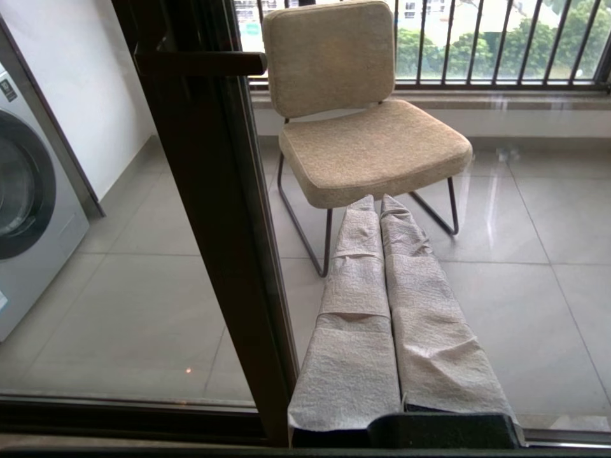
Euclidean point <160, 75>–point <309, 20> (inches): 47
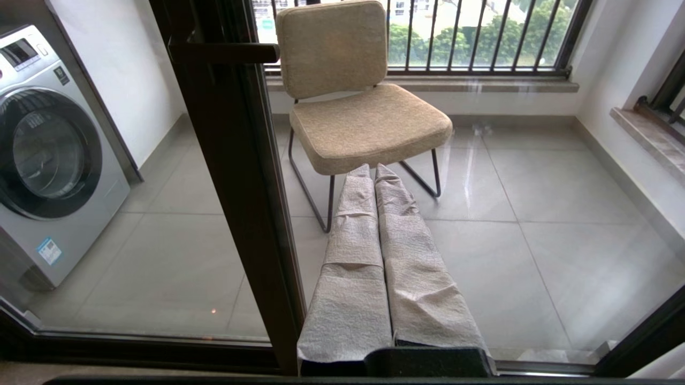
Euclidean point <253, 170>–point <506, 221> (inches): 50
